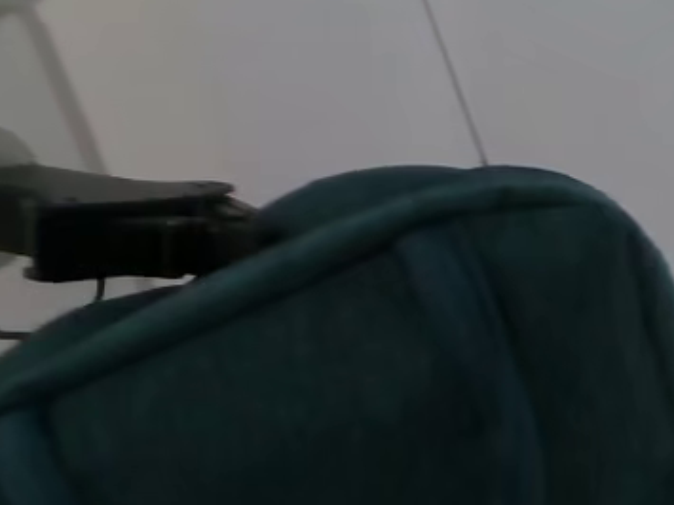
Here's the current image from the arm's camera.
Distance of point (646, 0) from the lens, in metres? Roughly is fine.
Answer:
0.58m from the camera.
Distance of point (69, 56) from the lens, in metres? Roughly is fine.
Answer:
1.23m from the camera.
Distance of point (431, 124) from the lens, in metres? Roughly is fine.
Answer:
0.77m from the camera.
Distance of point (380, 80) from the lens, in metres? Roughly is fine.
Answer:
0.80m from the camera.
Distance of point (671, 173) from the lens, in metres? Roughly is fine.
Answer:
0.61m from the camera.
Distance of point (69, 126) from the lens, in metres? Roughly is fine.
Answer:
1.29m from the camera.
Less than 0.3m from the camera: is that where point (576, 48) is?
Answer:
no
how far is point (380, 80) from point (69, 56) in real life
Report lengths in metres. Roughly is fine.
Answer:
Around 0.54m.
